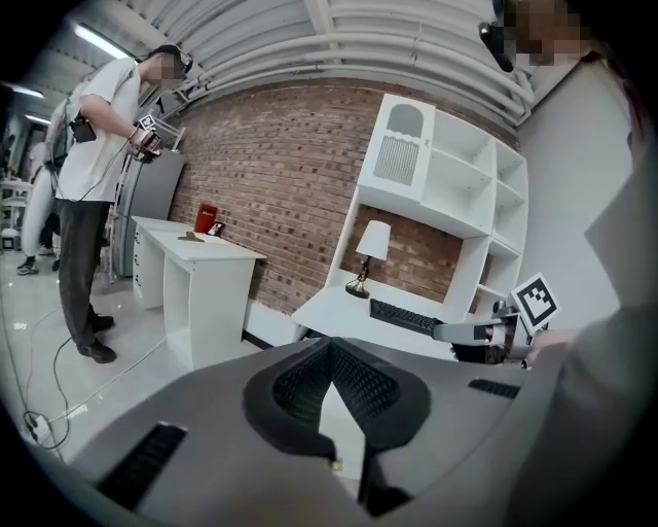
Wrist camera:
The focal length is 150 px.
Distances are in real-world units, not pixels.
Between point 372,207 and point 321,184, the distance is 39.0 cm.
Along the camera's viewing axis, point 245,234 is 115.4 cm out.
In camera coordinates, point 386,216 has a depth of 94.4 cm.
From the viewpoint of this photo, point 372,207 is 95.6 cm away.
